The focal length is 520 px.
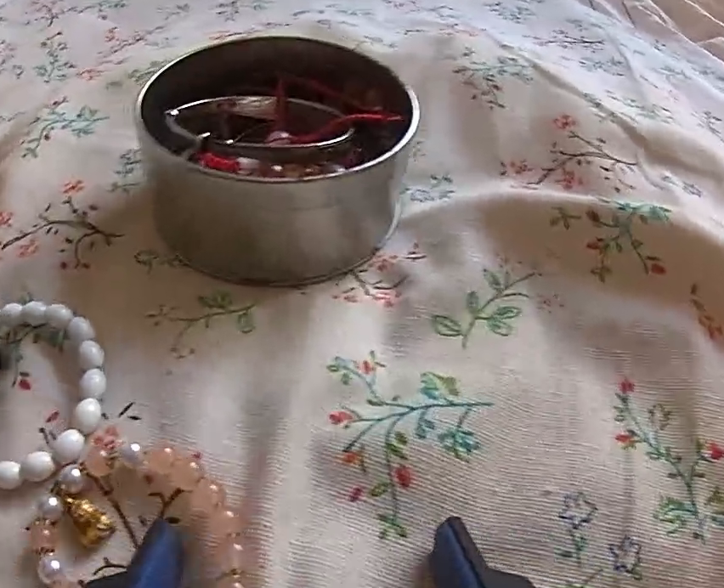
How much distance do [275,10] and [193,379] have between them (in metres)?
0.313

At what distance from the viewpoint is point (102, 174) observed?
19.5 centimetres

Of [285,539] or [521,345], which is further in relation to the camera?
[521,345]

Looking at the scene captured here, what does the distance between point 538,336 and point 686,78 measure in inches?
11.21

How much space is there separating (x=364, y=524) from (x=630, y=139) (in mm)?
195

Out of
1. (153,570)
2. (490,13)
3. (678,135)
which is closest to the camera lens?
(153,570)

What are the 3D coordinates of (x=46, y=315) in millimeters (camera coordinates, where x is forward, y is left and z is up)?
(146, 100, -3)

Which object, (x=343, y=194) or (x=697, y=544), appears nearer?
(x=697, y=544)

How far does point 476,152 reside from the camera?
223mm

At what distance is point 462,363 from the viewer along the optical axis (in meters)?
0.148

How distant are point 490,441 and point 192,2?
430mm

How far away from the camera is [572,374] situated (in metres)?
0.146

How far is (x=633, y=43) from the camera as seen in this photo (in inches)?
13.24

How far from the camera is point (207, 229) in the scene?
0.163 metres

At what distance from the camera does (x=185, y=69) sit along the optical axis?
0.188m

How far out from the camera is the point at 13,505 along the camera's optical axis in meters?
0.109

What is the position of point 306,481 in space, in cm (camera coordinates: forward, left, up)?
(11.8, 1.3, -4.4)

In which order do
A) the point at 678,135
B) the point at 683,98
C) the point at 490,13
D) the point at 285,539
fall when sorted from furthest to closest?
the point at 490,13 > the point at 683,98 > the point at 678,135 > the point at 285,539

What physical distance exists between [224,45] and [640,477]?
0.694 ft

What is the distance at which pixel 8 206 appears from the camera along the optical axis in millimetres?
169

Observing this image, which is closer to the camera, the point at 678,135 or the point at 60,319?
the point at 60,319

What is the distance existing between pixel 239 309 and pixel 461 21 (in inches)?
11.45

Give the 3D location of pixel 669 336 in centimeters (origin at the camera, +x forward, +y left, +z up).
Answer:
(14.7, -9.8, -0.9)
